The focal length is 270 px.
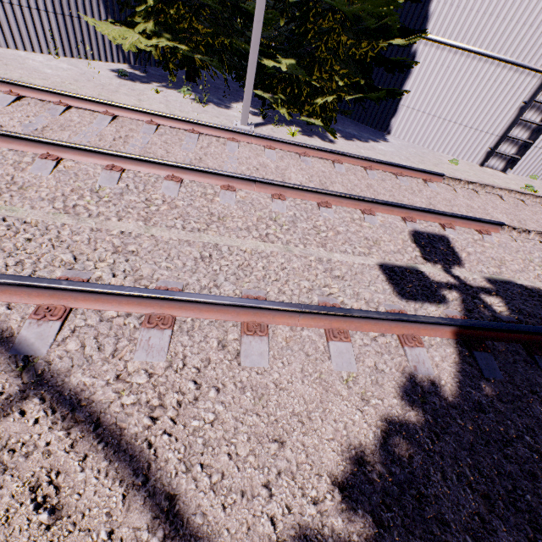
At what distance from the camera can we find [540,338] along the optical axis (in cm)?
303

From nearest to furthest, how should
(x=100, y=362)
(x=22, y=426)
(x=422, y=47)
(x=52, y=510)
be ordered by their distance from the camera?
(x=52, y=510), (x=22, y=426), (x=100, y=362), (x=422, y=47)

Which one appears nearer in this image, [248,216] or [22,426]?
[22,426]

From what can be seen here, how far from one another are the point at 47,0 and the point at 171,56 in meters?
3.15

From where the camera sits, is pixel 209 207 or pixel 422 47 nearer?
pixel 209 207

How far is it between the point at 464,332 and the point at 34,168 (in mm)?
5398

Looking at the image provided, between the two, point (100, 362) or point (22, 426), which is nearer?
point (22, 426)

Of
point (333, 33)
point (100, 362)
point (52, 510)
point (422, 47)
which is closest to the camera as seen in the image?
point (52, 510)

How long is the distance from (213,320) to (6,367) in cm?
138

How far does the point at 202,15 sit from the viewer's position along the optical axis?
7219mm

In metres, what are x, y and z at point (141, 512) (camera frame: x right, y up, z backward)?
(-0.68, -1.27, -1.43)

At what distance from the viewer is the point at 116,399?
1779 mm

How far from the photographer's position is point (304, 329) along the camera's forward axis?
8.22 ft

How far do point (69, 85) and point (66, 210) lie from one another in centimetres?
545

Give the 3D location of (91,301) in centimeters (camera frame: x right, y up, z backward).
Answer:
(-142, -25, -215)

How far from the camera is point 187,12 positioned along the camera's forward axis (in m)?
7.02

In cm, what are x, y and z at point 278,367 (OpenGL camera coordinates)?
(6, -78, -218)

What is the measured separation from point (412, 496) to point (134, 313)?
7.79ft

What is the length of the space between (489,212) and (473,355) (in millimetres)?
4759

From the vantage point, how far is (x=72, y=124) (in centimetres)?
457

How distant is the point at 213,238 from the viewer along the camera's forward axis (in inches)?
136

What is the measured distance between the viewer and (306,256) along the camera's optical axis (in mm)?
3535

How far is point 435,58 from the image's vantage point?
856 centimetres
